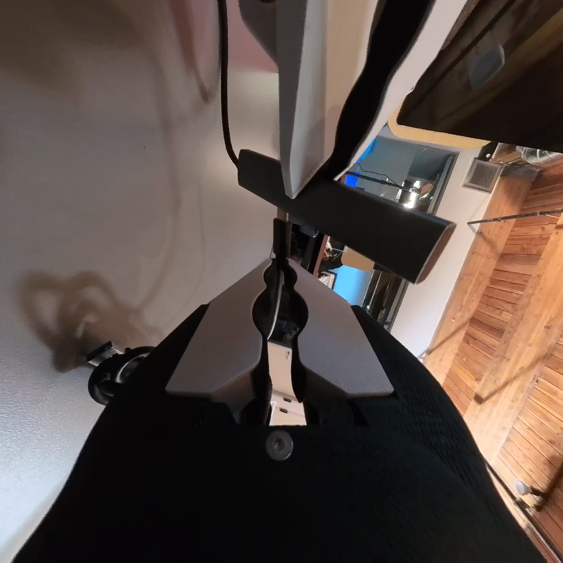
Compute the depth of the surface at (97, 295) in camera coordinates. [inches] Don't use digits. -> Four inches.
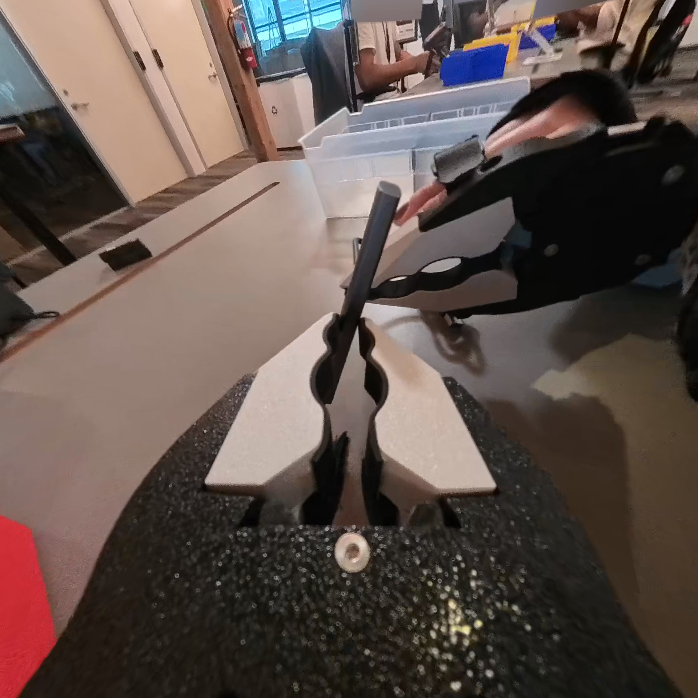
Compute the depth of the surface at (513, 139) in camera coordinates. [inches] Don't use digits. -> Six inches.
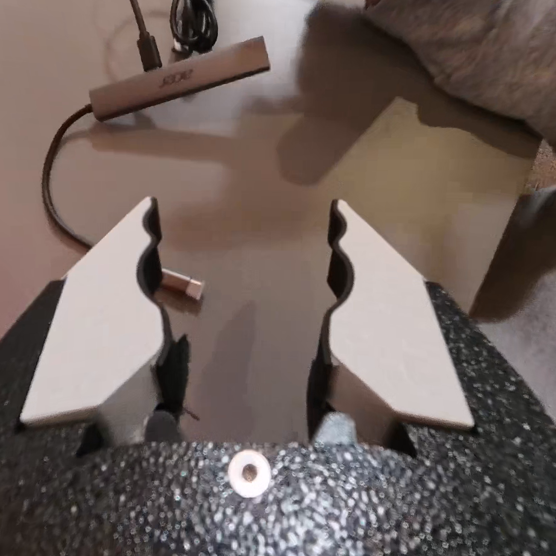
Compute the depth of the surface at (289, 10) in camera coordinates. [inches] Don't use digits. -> Ten inches.
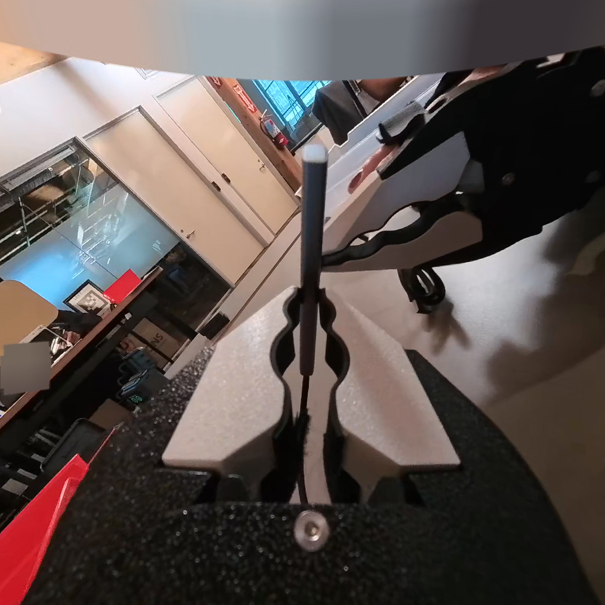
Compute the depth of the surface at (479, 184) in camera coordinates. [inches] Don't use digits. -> Six inches.
